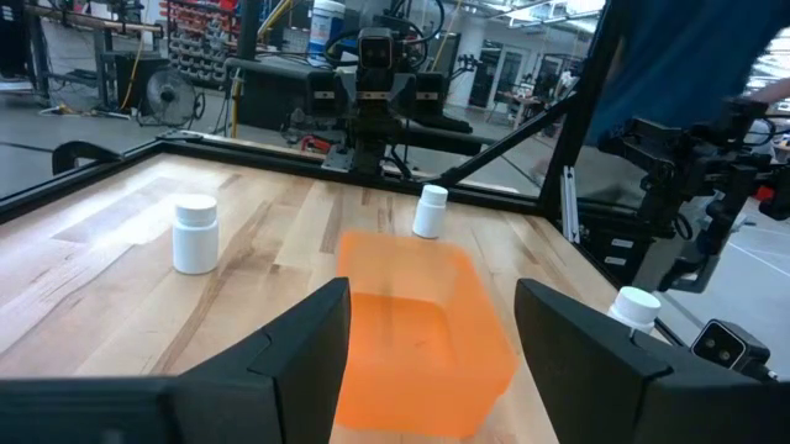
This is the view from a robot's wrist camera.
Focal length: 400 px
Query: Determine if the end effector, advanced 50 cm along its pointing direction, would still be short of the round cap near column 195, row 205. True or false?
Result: false
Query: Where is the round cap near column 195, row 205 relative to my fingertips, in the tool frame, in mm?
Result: 201 mm left, 54 mm down, 259 mm forward
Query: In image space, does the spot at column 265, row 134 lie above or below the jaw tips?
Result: above
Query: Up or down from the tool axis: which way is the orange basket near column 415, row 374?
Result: down
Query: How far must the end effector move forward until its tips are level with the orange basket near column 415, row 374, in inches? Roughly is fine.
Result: ~4 in
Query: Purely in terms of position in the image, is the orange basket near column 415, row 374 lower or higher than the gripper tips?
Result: lower
